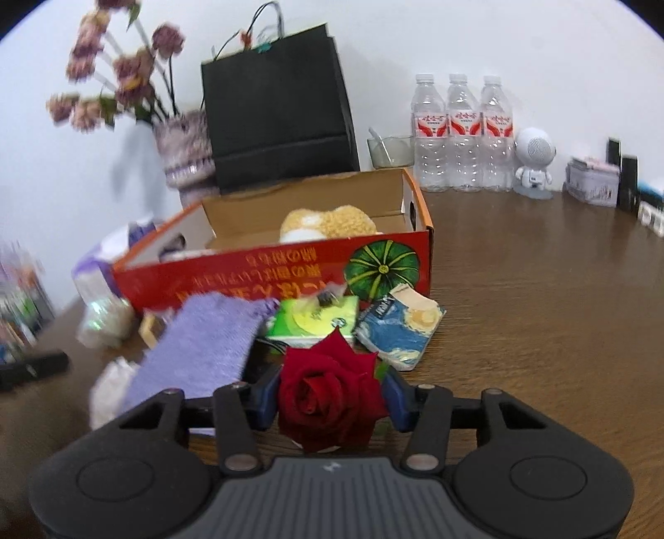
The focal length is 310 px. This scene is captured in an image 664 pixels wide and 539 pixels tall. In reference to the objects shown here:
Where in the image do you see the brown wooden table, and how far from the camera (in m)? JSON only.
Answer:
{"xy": [540, 311], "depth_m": 0.221}

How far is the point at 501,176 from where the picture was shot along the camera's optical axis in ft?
1.62

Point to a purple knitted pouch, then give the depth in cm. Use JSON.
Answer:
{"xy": [199, 353], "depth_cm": 19.6}

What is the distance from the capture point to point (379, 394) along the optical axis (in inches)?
4.66

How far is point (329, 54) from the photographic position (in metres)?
0.37

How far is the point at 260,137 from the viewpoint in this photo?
18.74 inches

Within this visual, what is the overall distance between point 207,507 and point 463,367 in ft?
0.62

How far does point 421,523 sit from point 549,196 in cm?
61.5

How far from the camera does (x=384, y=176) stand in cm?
40.4

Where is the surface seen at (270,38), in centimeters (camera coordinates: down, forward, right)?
(-52.2, 44.3, -12.5)

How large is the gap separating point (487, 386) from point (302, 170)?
45.1 cm

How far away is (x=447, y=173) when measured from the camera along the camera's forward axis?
0.52 metres

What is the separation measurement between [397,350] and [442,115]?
0.45m

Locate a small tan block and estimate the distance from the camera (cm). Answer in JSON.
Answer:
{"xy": [150, 328], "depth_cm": 25.9}

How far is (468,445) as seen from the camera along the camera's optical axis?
0.14 meters

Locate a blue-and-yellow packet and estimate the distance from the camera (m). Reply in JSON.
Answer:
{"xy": [401, 332], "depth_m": 0.211}

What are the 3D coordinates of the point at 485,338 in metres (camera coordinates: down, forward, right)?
(0.029, 0.212, 0.114)

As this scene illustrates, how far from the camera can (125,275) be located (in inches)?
10.85

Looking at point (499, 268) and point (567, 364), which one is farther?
point (499, 268)

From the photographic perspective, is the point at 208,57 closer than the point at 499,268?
No

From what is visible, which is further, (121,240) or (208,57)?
(208,57)

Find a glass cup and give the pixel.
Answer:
[390,151]

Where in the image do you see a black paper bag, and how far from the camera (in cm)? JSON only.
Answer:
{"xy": [278, 112], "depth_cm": 44.6}
